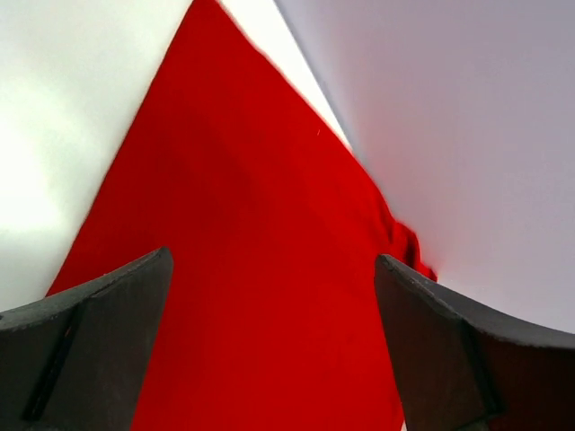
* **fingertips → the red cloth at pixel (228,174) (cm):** 21.7
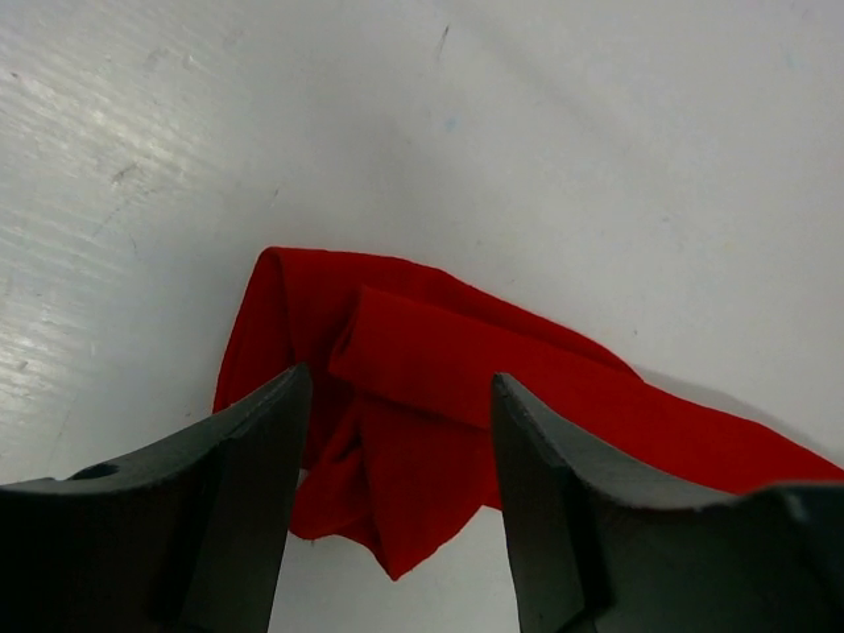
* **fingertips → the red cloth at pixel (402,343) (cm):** 5.6
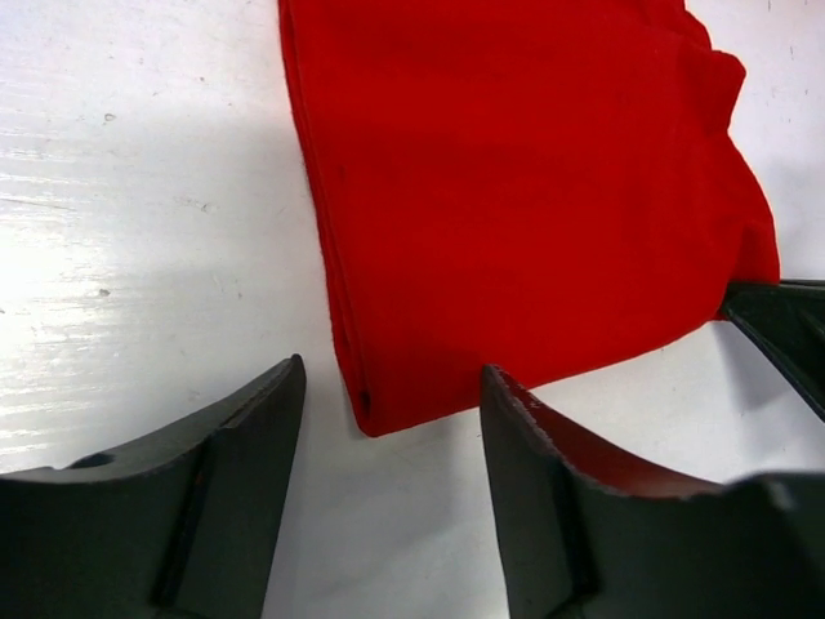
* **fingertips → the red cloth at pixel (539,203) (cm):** 9.9
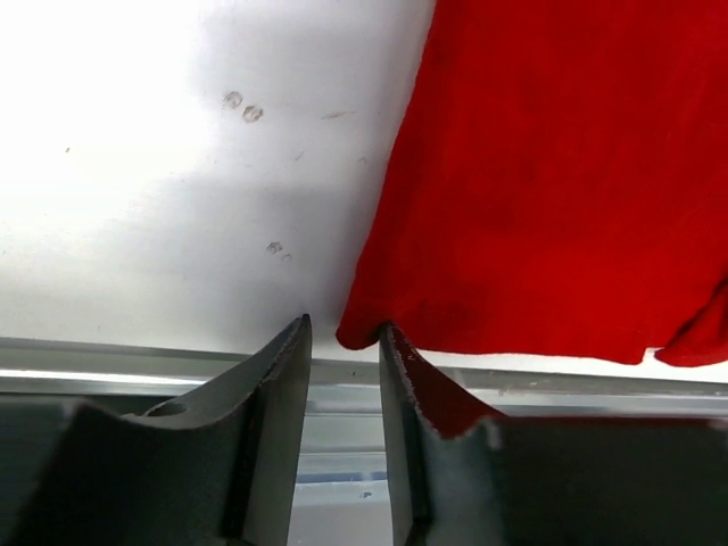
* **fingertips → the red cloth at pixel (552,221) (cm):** 7.5
